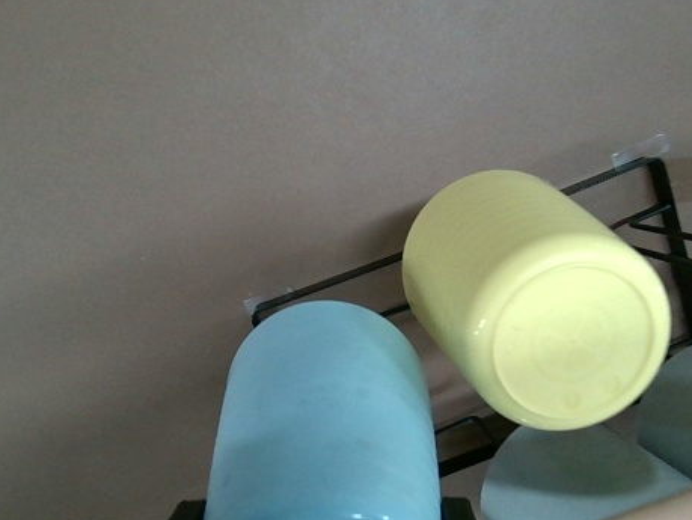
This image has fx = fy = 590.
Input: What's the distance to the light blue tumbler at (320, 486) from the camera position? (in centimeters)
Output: It's about 12.9 cm away.
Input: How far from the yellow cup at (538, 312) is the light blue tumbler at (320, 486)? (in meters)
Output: It comes to 0.071 m.
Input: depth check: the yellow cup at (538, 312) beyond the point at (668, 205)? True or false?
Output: false
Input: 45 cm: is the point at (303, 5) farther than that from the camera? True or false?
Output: false
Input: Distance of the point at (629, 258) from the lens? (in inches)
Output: Around 6.0 in.
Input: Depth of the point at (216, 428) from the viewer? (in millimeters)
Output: Approximately 325 mm.
